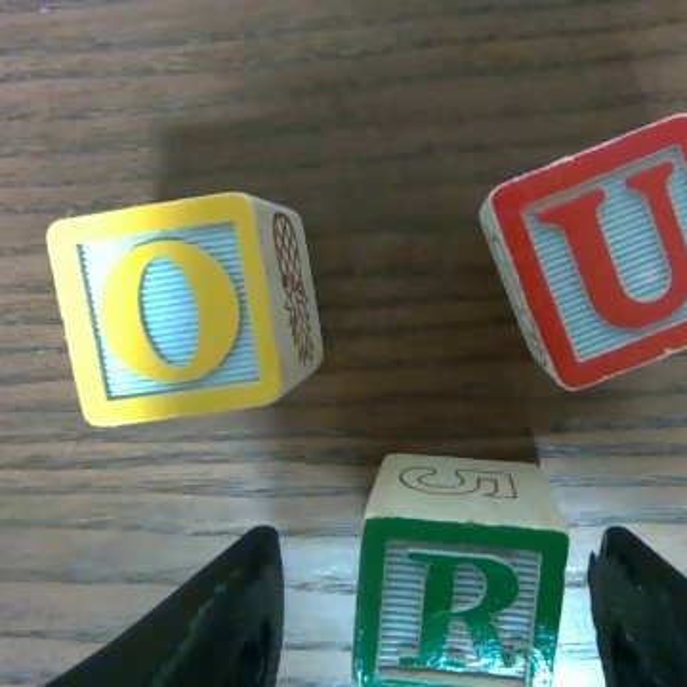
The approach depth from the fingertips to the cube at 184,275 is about 0.9cm.
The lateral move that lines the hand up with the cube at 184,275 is 3.3cm to the left.
